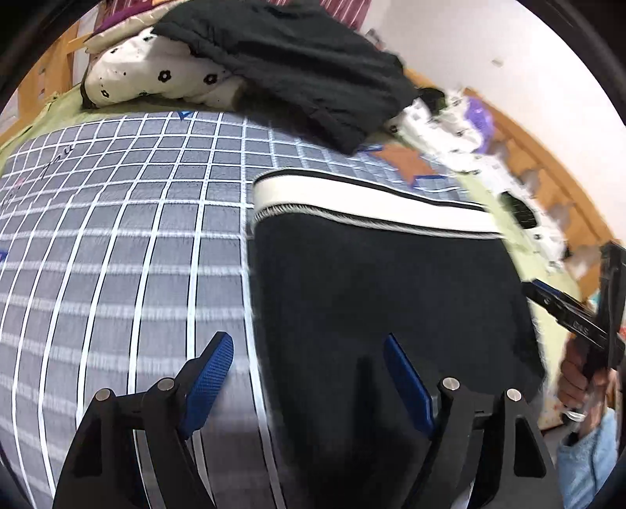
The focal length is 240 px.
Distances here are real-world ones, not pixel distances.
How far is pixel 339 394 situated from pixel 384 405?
27 millimetres

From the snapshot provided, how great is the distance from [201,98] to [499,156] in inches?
55.79

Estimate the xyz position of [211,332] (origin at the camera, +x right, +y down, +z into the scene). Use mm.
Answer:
(-64, 40, 147)

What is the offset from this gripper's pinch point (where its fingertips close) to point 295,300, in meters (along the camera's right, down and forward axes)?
(-0.007, -0.019, 0.000)

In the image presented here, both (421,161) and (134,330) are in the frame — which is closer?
(134,330)

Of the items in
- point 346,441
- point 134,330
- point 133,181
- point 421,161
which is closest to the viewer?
point 346,441

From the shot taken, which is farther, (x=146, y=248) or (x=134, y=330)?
(x=146, y=248)

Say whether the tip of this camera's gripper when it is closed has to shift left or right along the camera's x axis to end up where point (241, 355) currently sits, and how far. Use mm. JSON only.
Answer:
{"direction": "left", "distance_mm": 43}

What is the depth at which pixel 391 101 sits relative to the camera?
0.351 meters

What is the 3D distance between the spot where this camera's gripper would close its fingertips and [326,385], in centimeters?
3.1

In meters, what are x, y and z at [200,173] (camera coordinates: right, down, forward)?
(-0.123, -0.112, 0.238)

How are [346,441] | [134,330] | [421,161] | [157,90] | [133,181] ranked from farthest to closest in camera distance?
[421,161] > [157,90] > [133,181] > [134,330] > [346,441]

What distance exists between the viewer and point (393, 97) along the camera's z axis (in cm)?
34.8

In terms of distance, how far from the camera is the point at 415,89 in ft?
1.270

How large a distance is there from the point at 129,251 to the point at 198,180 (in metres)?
0.113

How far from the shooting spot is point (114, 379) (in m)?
0.102

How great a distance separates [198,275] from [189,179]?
0.129 metres

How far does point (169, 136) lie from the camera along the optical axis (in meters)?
0.265

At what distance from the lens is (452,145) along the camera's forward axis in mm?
724

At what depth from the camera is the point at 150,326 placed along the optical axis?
13.2cm

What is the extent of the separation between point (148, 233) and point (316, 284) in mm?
152

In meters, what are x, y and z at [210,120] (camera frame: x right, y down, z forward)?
(-0.152, -0.236, 0.299)

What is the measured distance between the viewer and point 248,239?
0.204 metres

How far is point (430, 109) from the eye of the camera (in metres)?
0.747

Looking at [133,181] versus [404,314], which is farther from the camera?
[133,181]

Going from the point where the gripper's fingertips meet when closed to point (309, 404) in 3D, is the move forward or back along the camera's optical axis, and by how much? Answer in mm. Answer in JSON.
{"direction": "back", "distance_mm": 26}

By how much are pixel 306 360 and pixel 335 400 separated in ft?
0.084
